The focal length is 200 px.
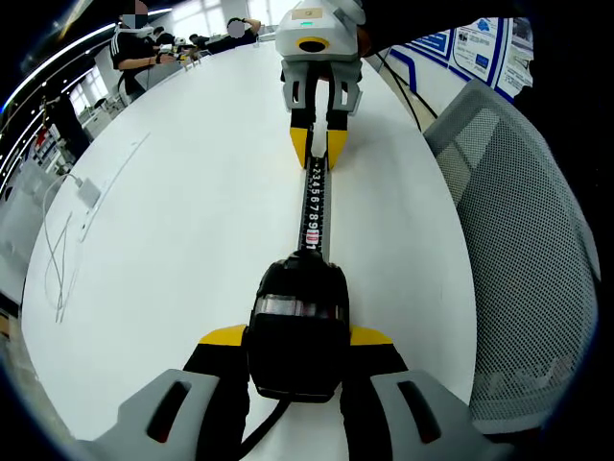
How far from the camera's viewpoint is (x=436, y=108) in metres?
1.592

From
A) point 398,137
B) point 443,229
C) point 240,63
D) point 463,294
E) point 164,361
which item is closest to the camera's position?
point 164,361

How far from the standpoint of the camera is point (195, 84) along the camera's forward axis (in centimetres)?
49.1

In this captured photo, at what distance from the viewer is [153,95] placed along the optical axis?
557 millimetres

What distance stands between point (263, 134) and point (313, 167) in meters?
0.111

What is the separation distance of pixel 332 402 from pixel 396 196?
0.215 meters

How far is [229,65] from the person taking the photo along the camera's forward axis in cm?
58.4

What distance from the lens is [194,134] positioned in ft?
0.981

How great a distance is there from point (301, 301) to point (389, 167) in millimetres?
225

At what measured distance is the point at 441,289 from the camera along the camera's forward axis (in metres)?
0.163

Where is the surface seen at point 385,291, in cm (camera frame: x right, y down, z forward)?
(7.4, 5.2, 16.7)

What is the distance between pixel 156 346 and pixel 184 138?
0.334 metres

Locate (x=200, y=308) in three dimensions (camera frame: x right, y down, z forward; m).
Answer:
(-0.091, 0.067, 0.157)

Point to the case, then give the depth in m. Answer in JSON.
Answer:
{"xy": [298, 331], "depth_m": 0.069}

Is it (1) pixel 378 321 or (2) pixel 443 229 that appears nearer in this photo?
(1) pixel 378 321

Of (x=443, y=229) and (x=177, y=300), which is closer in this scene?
(x=177, y=300)

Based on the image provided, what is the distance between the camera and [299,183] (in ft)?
0.733

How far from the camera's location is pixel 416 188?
21.7 centimetres
